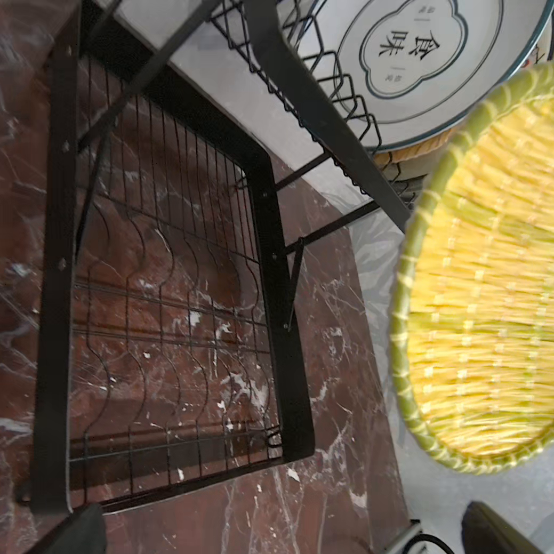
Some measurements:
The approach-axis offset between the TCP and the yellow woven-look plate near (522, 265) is 11 centimeters.
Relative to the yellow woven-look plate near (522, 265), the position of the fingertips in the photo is lower.
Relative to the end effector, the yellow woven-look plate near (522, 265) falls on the right.
